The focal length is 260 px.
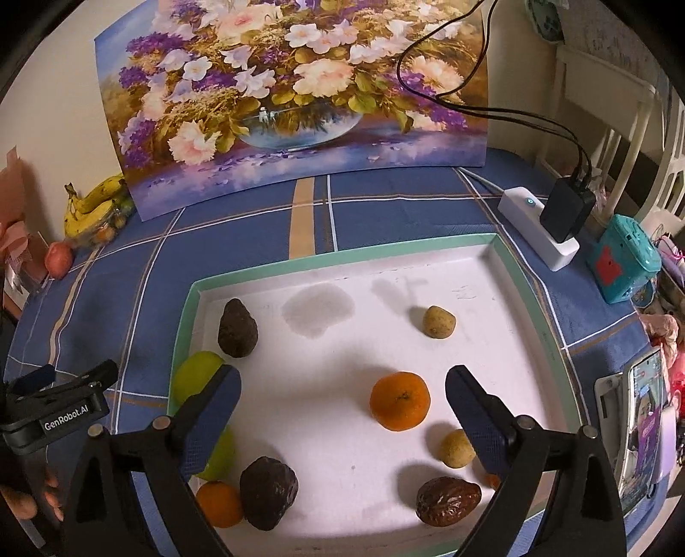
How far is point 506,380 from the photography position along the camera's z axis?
0.17m

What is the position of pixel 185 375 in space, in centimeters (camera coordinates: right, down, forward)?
(-11.1, 5.7, 15.7)

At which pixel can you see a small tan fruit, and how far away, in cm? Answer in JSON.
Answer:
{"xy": [457, 448], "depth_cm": 12.9}

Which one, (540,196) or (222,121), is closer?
(222,121)

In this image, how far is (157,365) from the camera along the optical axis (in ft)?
0.66

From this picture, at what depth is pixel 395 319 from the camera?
8.09 inches

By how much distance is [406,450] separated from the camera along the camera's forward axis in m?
0.15

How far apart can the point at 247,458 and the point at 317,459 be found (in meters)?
0.05

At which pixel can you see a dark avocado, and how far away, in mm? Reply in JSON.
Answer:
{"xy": [238, 328], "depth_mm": 184}

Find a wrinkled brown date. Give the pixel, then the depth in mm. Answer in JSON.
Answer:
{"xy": [448, 500], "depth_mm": 105}

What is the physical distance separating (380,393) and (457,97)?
1.245 feet

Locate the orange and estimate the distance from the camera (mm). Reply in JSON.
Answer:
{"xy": [399, 401], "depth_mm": 141}

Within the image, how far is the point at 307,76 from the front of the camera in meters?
0.25

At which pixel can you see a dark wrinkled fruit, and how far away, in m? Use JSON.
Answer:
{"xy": [268, 493], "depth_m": 0.117}

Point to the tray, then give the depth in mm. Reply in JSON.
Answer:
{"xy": [508, 307], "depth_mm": 198}

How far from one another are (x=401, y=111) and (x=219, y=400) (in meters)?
0.37

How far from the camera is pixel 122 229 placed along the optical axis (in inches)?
14.00

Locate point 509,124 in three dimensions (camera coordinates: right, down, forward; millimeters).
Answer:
(322, -326, 347)

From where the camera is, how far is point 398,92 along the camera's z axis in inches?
10.45

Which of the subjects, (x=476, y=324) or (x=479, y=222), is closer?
(x=476, y=324)

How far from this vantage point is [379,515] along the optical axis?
12.5cm

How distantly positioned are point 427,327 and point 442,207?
6.83 inches

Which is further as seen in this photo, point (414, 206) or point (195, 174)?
point (195, 174)
